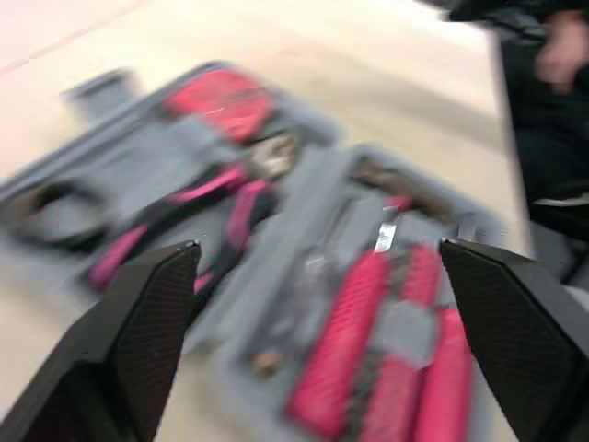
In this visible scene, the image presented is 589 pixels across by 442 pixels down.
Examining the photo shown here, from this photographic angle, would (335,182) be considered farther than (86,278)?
Yes

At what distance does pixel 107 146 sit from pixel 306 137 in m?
0.120

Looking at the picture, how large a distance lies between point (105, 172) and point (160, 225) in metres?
0.043

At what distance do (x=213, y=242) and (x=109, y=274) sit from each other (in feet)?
0.158

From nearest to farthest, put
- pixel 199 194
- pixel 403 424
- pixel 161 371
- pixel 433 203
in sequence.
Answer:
pixel 161 371 < pixel 403 424 < pixel 199 194 < pixel 433 203

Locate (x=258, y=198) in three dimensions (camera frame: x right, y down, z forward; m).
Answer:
(-0.020, -0.013, 0.199)

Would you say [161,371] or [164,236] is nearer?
[161,371]

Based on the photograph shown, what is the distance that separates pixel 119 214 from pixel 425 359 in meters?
0.160

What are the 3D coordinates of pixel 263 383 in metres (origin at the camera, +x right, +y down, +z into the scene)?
(-0.013, 0.065, 0.145)

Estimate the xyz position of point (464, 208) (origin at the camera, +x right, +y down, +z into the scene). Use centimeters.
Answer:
(11.1, -0.9, 23.5)

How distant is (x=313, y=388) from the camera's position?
0.145 meters

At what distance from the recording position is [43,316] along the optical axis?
144mm

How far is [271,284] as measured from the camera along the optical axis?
0.167 m

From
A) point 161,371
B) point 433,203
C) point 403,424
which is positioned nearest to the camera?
point 161,371

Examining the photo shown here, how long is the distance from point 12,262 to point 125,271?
4.63 inches

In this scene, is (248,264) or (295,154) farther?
(295,154)

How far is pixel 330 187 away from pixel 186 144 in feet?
0.290

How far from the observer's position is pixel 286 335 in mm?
156

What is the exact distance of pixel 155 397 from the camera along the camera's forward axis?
0.226 ft

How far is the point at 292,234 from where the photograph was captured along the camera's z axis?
18.8 centimetres

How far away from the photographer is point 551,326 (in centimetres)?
6.0

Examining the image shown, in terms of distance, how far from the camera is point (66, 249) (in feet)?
0.522

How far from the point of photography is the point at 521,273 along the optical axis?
2.77 inches
